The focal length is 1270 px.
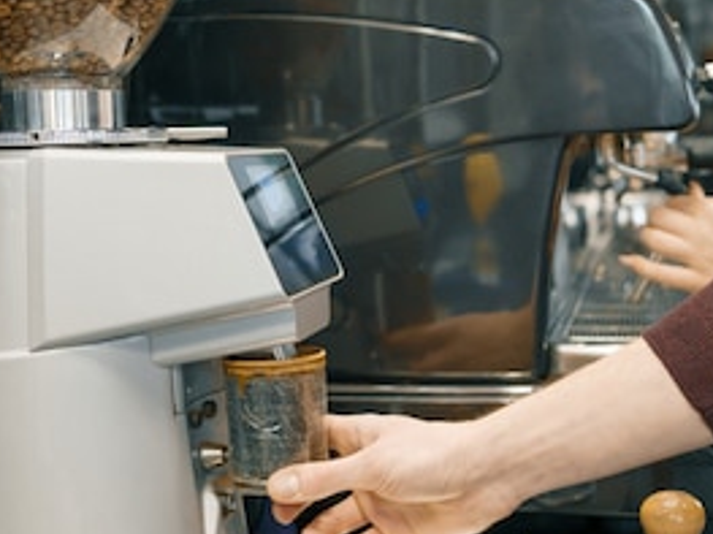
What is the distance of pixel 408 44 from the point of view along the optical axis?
37.7 inches

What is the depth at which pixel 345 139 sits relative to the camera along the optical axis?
0.99m

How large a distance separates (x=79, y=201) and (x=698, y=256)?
45cm

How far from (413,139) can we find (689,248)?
23 cm

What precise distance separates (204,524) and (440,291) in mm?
325

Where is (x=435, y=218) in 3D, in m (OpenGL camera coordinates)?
(0.06, 0.04, -0.98)

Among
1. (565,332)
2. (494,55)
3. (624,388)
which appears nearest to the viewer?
(624,388)

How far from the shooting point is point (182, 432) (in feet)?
2.39

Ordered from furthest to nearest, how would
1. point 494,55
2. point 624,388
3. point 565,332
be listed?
point 565,332
point 494,55
point 624,388

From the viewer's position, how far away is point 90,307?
0.68m

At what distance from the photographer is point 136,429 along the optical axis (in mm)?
703

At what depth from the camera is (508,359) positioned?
0.99 m

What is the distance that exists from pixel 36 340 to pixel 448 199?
1.27 ft

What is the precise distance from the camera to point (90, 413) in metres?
0.69

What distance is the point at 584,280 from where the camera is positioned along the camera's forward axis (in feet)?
4.83

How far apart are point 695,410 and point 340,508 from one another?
0.24m

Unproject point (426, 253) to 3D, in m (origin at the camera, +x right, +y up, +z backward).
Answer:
(0.06, 0.01, -0.99)

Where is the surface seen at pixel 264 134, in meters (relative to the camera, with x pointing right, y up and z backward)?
(-0.07, 0.10, -1.01)

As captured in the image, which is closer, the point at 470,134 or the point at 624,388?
the point at 624,388

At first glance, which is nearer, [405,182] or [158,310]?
[158,310]

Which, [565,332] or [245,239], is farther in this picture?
[565,332]

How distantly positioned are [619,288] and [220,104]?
566 mm

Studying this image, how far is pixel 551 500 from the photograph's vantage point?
0.95 metres
